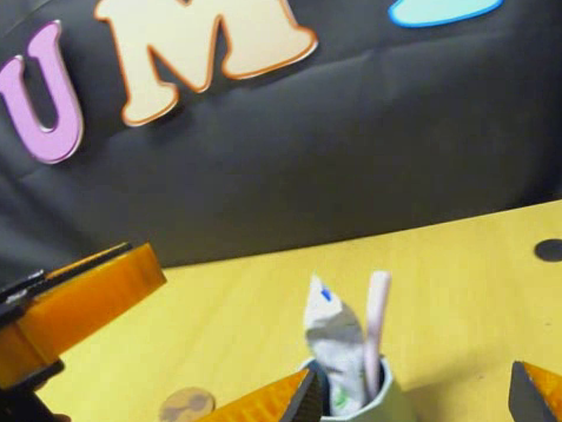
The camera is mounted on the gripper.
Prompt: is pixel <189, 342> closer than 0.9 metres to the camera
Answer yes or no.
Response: yes

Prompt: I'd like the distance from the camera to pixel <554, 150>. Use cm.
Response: 46.0 centimetres

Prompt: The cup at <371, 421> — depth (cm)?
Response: 20.6 centimetres

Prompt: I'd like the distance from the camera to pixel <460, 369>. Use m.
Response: 0.285 metres

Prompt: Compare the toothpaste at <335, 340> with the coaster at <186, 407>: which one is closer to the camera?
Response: the toothpaste

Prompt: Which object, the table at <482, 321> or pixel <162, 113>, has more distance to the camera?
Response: pixel <162, 113>

